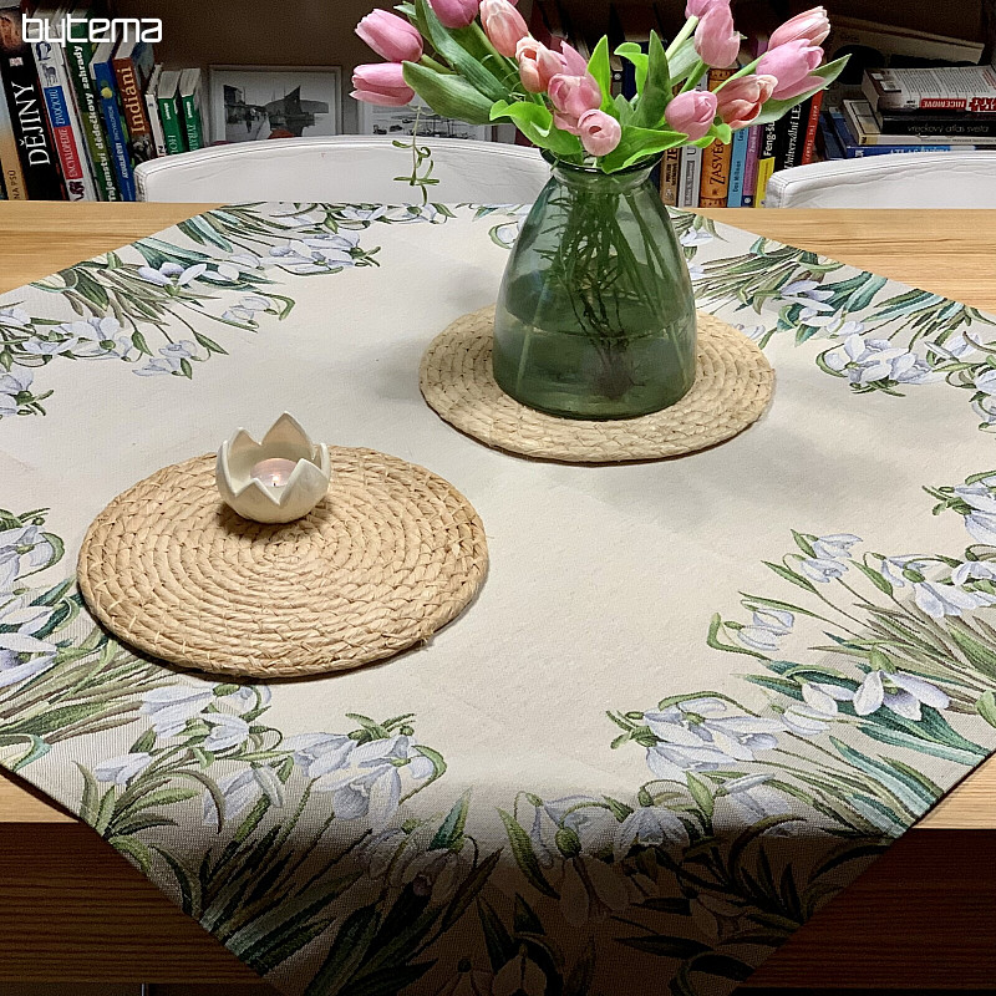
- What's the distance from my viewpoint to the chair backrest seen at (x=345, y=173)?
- 2.13 m
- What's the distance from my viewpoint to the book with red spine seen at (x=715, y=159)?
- 2.60 m
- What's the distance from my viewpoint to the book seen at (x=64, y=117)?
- 2.54 m
